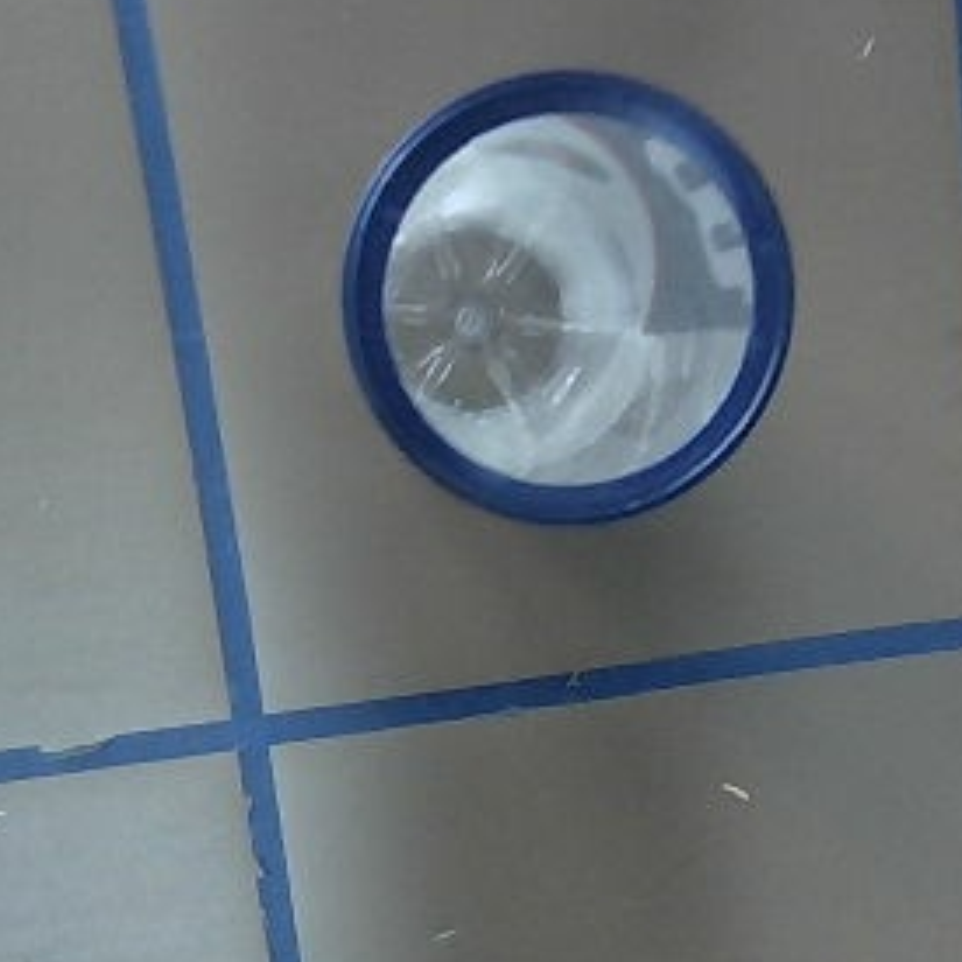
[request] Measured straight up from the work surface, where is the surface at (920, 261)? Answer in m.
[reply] roughly 0.000 m
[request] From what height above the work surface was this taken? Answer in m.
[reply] roughly 0.489 m
